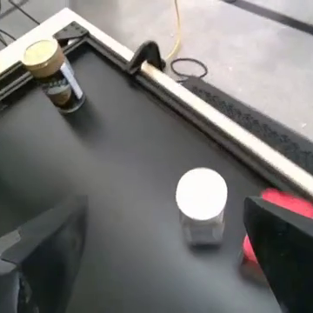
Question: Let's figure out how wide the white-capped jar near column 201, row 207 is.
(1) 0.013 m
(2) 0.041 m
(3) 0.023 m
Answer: (2)

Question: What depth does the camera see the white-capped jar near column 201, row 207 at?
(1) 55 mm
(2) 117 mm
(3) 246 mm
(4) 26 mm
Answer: (3)

